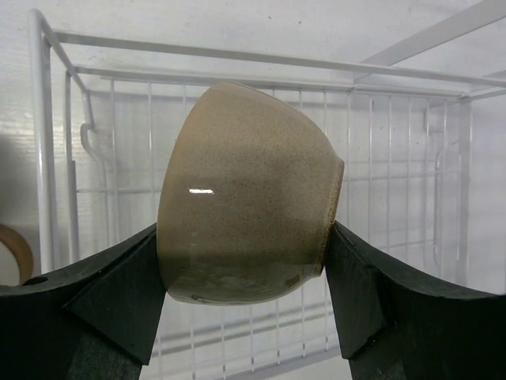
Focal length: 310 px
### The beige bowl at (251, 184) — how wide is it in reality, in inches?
approximately 2.7 inches

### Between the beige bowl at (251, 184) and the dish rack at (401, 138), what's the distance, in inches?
approximately 13.0 inches

